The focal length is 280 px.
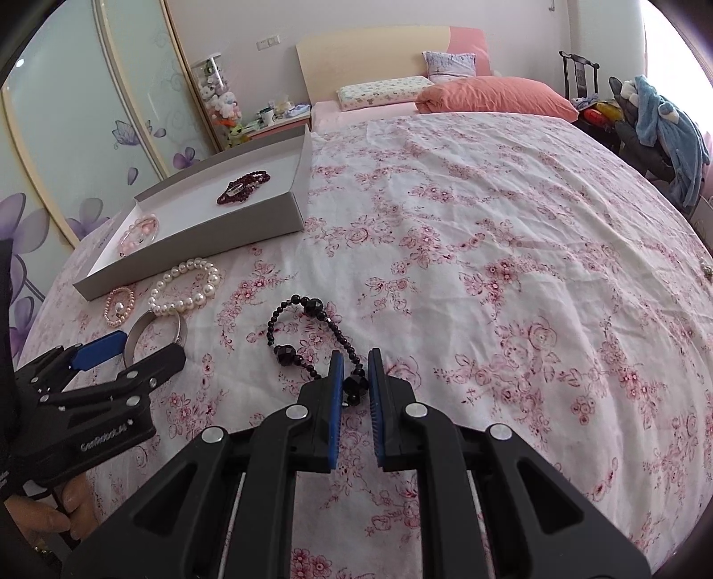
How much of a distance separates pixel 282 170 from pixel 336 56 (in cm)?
195.7

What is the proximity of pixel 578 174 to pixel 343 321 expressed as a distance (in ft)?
0.960

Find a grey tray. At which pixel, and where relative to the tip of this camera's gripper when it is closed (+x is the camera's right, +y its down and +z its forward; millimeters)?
(222,246), offset (-110, -71, 76)

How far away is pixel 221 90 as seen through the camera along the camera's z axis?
4.737 feet

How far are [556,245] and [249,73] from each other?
2348 millimetres

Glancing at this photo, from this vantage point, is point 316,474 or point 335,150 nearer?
point 316,474

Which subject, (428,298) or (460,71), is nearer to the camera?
(428,298)

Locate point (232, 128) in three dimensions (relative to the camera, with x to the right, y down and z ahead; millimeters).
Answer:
(-949, -1232, 1699)

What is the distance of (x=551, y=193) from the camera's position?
18.8 cm

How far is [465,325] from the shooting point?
0.427ft

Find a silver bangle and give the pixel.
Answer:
(181, 328)

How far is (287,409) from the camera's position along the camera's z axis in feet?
0.253

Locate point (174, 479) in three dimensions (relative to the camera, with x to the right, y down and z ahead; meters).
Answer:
(-0.046, 0.048, 0.046)

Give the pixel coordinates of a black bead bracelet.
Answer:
(312, 305)

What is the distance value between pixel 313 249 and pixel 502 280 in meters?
0.127

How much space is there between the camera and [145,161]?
1093 millimetres

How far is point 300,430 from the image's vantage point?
2.82 inches

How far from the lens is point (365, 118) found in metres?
1.302

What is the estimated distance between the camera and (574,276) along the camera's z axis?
0.132 m

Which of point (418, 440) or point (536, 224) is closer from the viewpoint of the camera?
point (418, 440)
